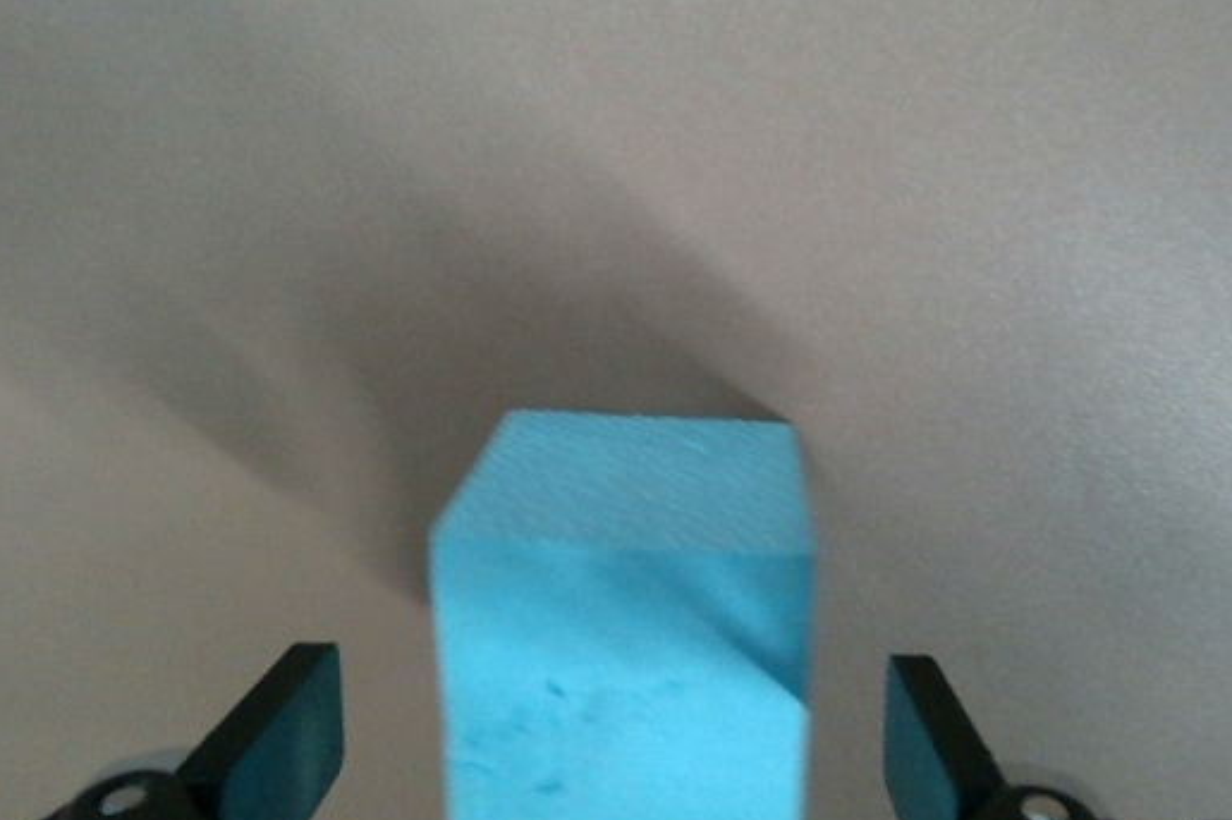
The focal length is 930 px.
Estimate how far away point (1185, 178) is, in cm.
17.4
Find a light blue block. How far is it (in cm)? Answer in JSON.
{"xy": [625, 555], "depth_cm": 13.9}
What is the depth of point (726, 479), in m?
0.166
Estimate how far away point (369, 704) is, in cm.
21.9
